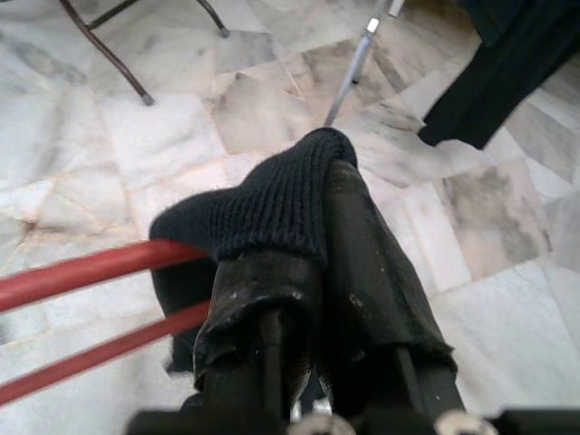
The distance between the lens and the surface at 148,168 is 906 millimetres.
From the look of it, the surface at 447,207 is 995 millimetres from the camera.
The distance from the camera to the surface at 203,78 is 1070 millimetres.
